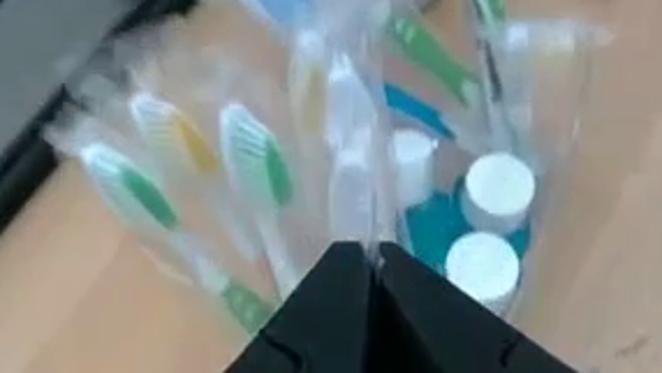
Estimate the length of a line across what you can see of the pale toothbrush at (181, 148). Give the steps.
Physical span: about 5.2 cm
Edge pixels: (138, 94), (255, 240)
Apparent span = sqrt((255 - 138)^2 + (240 - 94)^2) = 187 px
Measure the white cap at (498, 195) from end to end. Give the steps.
Physical span: about 2.6 cm
Edge pixels: (492, 230), (506, 155)
Apparent span = sqrt((506 - 492)^2 + (230 - 155)^2) = 76 px
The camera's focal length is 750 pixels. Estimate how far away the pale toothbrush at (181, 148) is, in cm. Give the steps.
Distance = focal length * physical span / apparent span = 750 * 5.2 / 187 = 20.9 cm
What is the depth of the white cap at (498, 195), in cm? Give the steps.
Distance = focal length * physical span / apparent span = 750 * 2.6 / 76 = 25.7 cm
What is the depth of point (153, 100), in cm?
19.1
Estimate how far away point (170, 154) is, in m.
0.19
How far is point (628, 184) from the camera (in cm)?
33.7
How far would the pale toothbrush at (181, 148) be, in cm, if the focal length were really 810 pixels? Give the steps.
Distance = focal length * physical span / apparent span = 810 * 5.2 / 187 = 22.5 cm
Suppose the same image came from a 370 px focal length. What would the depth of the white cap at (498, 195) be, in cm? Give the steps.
Distance = focal length * physical span / apparent span = 370 * 2.6 / 76 = 12.7 cm
